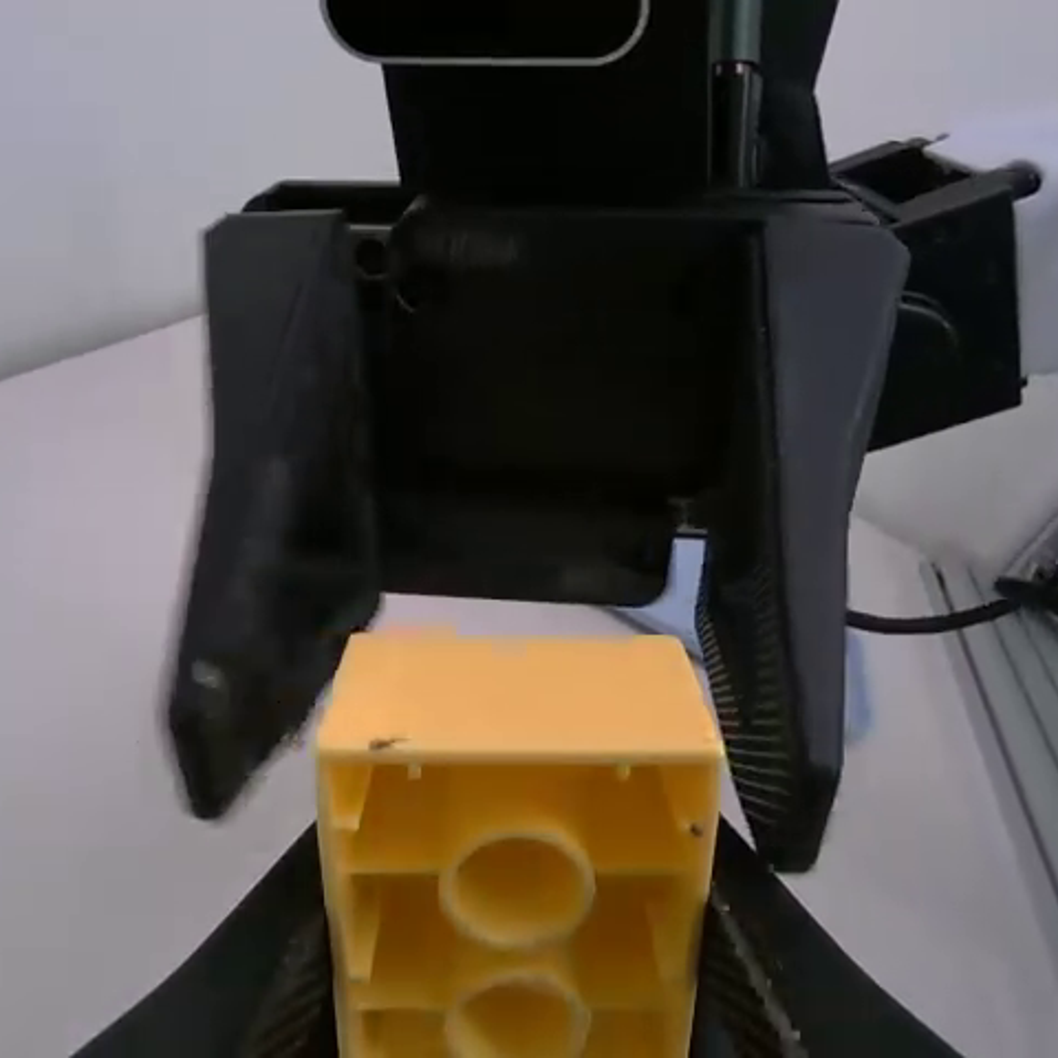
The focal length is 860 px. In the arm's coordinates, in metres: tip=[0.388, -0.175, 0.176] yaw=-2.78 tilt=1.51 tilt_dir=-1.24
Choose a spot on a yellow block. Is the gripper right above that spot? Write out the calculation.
Yellow block: pixel (519, 697)
Spot straight below the gripper: (514, 849)
Offset right in the image ≈ -0.010 m
Offset up in the image ≈ -0.007 m, ignoring height (the point only appears above the landing spot because of the viewpoint)
Image right, in the arm's axes = (cos(yaw), sin(yaw)) = (cos(-2.78), sin(-2.78)) = (-0.935, -0.354)
Image up, in the arm's axes = (-sin(yaw), cos(yaw)) = (0.354, -0.935)
Move = offset right × image right + offset up × image up = -0.010 × (-0.935, -0.354) + (-0.007) × (0.354, -0.935) = (0.007, 0.010) m
Target = tip + move = (0.388, -0.175) + (0.007, 0.010) = (0.395, -0.165) m
Distance to move = √(0.007² + 0.010²) = 0.012 m
Lined up (within 0.02 m)? 0.012 < 0.02, so yes
